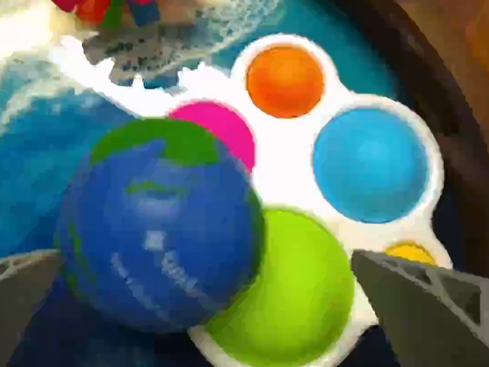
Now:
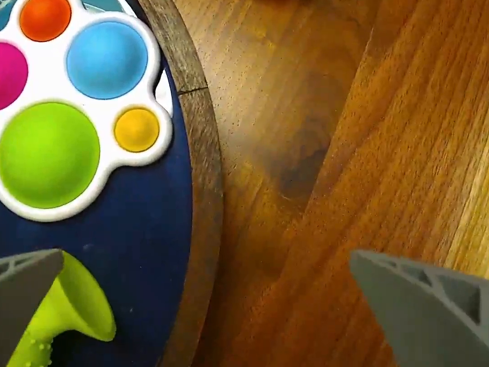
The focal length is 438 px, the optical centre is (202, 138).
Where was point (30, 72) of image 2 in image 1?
[258, 158]
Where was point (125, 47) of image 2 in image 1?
[402, 153]
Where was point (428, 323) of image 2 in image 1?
on the gripper
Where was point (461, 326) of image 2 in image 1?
on the gripper
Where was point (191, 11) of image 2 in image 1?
hidden
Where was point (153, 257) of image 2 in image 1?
out of view
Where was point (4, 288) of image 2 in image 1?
on the gripper
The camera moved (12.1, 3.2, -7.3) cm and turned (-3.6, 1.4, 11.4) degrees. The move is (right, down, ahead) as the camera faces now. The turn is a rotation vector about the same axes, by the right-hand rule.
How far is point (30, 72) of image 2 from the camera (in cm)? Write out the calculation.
In image 1: (258, 158)
Lens distortion: small
Without the rotation = (258, 158) rotated by (3.6, -1.4, -11.4) degrees = (247, 120)
Shift in x = 247 − 30 = 217 px
Pixels from centre = 247 − 202 = 45 px
Depth = (focal length × move right − pixels from centre × move ahead) ÷ shift = (438 × 12.1 − 45 × (-7.3)) ÷ 217 = (5299.8 − (-328.5)) ÷ 217 = 5628.3 ÷ 217 = 25.9 cm
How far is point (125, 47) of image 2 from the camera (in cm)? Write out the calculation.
In image 1: (402, 153)
Lens distortion: small
Without the rotation = (402, 153) rotated by (3.6, -1.4, -11.4) degrees = (386, 87)
Shift in x = 386 − 125 = 261 px
Pixels from centre = 386 − 202 = 184 px
Depth = (focal length × move right − pixels from centre × move ahead) ÷ shift = (438 × 12.1 − 184 × (-7.3)) ÷ 261 = (5299.8 − (-1343.2)) ÷ 261 = 6643 ÷ 261 = 25.5 cm
